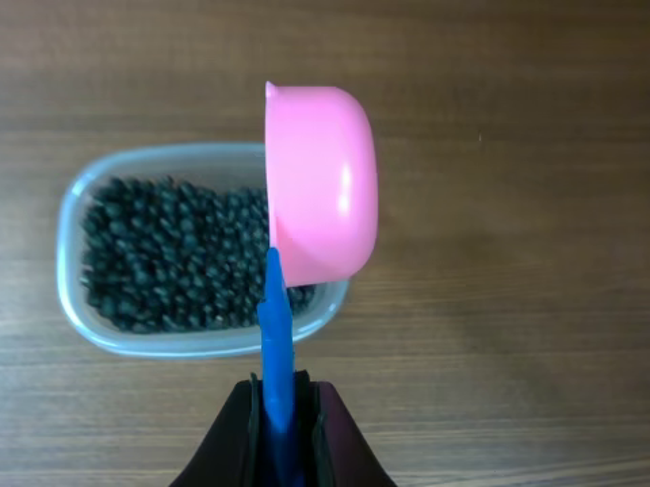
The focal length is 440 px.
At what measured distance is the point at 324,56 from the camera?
37.0 cm

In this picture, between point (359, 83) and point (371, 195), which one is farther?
point (359, 83)

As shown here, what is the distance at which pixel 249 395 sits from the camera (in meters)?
0.08

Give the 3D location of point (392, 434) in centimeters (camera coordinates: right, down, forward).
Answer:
(4.5, 13.1, 30.5)

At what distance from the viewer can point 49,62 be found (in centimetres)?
32.6

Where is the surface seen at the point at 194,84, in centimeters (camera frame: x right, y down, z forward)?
(-10.5, -12.8, 34.3)

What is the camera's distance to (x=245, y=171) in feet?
0.89

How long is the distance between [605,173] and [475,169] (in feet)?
0.38

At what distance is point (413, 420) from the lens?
1.016ft

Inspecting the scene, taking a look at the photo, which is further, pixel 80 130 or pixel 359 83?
pixel 359 83

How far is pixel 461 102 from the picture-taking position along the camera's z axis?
38.1cm

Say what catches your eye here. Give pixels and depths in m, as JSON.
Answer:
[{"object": "pink scoop", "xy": [321, 183], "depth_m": 0.127}]

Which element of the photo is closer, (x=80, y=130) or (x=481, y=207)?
(x=80, y=130)

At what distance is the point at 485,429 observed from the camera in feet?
1.04

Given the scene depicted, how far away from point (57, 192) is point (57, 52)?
12.0 centimetres

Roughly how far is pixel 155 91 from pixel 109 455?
26.5 centimetres

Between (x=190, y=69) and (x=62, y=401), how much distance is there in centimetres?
26.2

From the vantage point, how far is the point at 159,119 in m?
0.33
